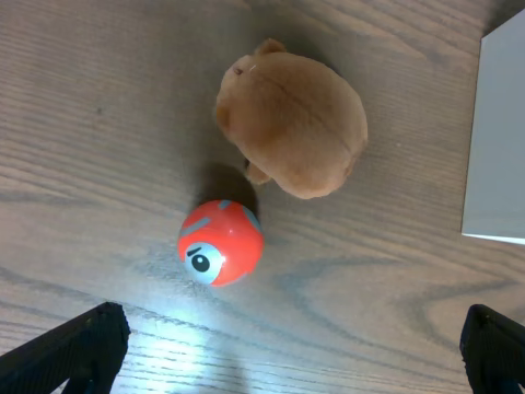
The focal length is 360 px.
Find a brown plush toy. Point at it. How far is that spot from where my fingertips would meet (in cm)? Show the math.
Where the fingertips would meet: at (285, 323), depth: about 9.5 cm
Brown plush toy: at (290, 111), depth: about 21.5 cm
Forward = object depth - fingertip depth = 21.5 - 9.5 = 12.0 cm
Right of the fingertips: about 0.2 cm
Down from the fingertips: about -8.6 cm
Distance = sqrt(forward^2 + right^2 + down^2) = sqrt(12.0^2 + 0.2^2 + (-8.6)^2) = 14.8 cm
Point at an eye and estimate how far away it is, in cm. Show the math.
Location: (205, 258)
Edge pixels: (185, 253), (220, 270)
Apparent span = sqrt((220 - 185)^2 + (270 - 253)^2) = 39 px
Physical span: about 2.5 cm
Distance from the camera = focal length * physical span / apparent span = 360 * 2.5 / 39 = 23.1 cm
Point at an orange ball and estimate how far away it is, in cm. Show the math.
Location: (222, 242)
Edge pixels: (182, 261), (258, 223)
Apparent span = sqrt((258 - 182)^2 + (261 - 223)^2) = 85 px
Physical span: about 5.4 cm
Distance from the camera = focal length * physical span / apparent span = 360 * 5.4 / 85 = 22.9 cm
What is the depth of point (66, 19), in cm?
26.9
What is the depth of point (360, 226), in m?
0.301
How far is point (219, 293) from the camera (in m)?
0.278
